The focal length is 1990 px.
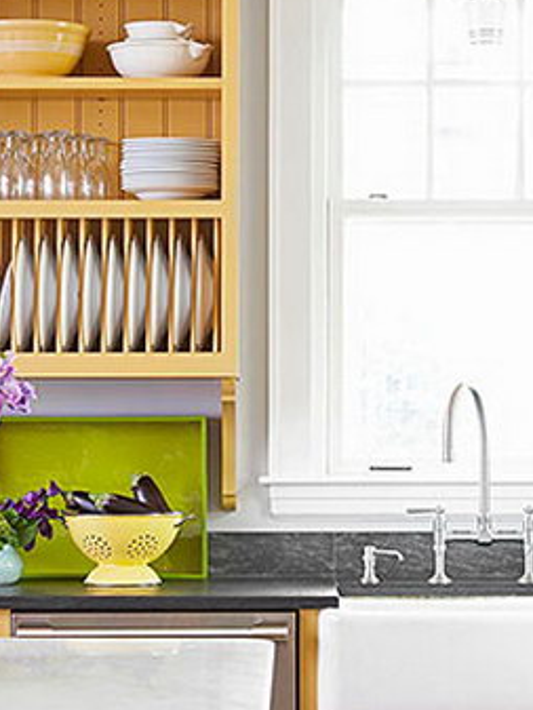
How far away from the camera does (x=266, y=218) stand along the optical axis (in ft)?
16.3

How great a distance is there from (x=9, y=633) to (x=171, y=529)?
0.51 metres

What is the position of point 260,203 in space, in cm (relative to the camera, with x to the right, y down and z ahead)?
(-2, -38, 499)

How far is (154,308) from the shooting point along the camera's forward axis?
468cm

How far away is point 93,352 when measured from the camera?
469 centimetres

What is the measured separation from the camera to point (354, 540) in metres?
4.91

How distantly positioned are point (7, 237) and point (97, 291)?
29 cm

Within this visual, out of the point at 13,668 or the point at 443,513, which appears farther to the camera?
the point at 443,513

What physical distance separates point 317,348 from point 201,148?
605 millimetres

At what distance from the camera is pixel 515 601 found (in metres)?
4.50

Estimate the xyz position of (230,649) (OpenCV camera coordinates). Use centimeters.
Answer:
(-6, 46, 313)

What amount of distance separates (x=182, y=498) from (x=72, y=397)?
379 mm

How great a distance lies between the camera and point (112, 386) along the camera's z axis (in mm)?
4972

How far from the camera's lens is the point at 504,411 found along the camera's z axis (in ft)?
16.4

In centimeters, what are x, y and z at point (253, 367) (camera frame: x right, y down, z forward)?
(-3, 3, 498)

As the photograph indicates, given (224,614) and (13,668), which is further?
(224,614)

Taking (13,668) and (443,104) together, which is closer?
(13,668)

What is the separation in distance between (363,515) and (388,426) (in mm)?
237

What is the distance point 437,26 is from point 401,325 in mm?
757

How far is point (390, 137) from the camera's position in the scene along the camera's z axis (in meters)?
5.01

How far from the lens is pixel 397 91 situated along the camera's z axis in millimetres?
5003
